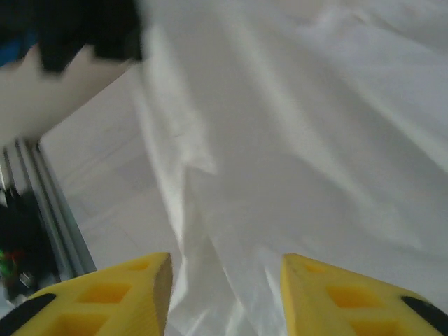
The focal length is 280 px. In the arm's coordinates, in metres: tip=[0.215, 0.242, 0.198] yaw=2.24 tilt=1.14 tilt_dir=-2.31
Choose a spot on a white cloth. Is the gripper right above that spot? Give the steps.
White cloth: at (295, 129)
Going straight down, the gripper lands at: (296, 332)
Error right in the image ≈ 0.032 m
Error up in the image ≈ 0.234 m
Image right, in the arm's axes = (cos(yaw), sin(yaw)) = (cos(2.24), sin(2.24)) = (-0.620, 0.784)
Image up, in the arm's axes = (-sin(yaw), cos(yaw)) = (-0.784, -0.620)
Move = error right × image right + error up × image up = 0.032 × (-0.620, 0.784) + 0.234 × (-0.784, -0.620) = (-0.203, -0.120) m
Goal = tip + move = (0.215, 0.242) + (-0.203, -0.120) = (0.012, 0.122) m
Length of the move = √((-0.203)² + (-0.120)²) = 0.236 m
Lined up (within 0.02 m)? 0.236 ≥ 0.02, so no
